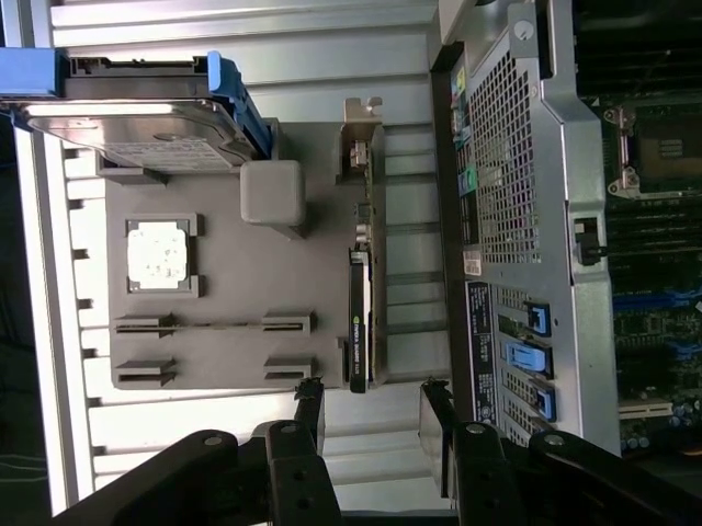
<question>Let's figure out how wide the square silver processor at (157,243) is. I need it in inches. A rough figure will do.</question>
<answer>2in</answer>
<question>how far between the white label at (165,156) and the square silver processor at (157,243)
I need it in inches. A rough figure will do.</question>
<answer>3in</answer>
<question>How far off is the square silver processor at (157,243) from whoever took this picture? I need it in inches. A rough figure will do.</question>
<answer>13in</answer>
